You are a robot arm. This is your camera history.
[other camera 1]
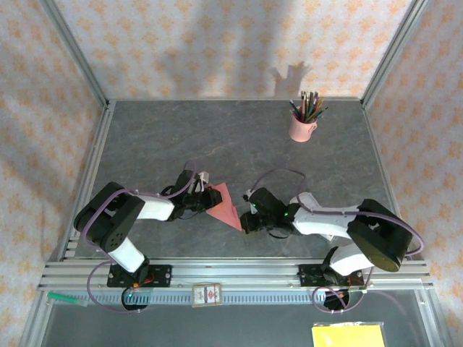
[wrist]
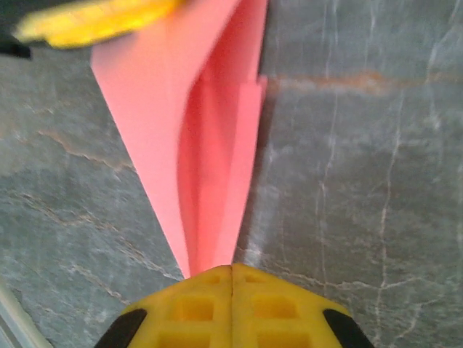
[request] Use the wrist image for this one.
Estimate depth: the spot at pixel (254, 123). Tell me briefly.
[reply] It's about 10.4 centimetres away.
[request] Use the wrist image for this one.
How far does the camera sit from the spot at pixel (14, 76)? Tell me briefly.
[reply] The spot at pixel (14, 76) sits about 19.1 centimetres away.
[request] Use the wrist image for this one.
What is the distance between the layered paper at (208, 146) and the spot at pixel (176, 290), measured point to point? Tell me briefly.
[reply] 5.6 centimetres or so.
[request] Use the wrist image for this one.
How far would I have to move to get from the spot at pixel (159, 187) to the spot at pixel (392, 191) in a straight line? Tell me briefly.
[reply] I'd say 9.0 centimetres.
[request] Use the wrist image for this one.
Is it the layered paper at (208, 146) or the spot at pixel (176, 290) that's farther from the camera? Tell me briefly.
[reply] The layered paper at (208, 146) is deeper.
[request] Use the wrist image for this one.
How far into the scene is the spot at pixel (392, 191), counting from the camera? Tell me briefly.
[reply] Estimated at 8.5 centimetres.
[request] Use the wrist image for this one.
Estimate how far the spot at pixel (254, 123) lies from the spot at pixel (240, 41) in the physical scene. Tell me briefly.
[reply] I get 3.1 centimetres.
